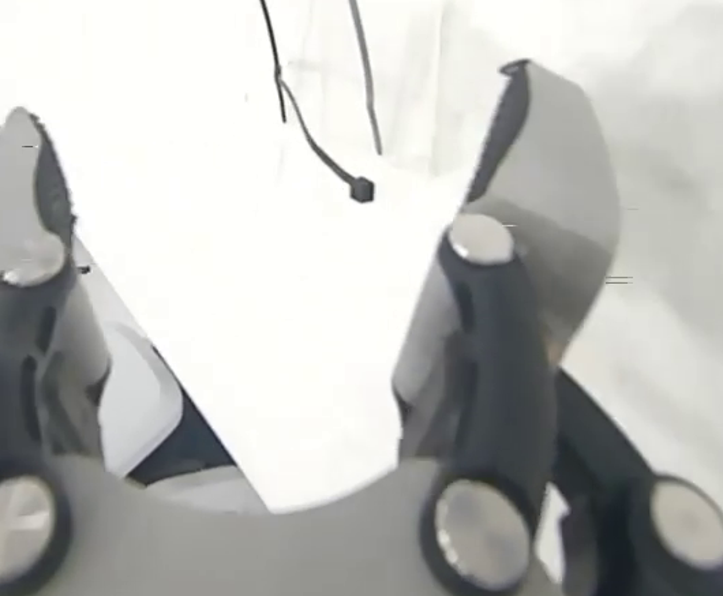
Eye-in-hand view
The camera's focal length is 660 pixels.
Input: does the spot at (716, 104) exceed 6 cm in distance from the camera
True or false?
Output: True.
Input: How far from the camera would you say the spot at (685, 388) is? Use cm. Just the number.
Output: 16.0
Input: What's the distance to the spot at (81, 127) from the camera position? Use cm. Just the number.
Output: 35.4
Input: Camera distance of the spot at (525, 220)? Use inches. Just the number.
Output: 3.7
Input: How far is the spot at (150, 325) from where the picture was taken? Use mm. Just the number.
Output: 366
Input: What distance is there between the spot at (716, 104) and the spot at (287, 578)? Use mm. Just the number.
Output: 118
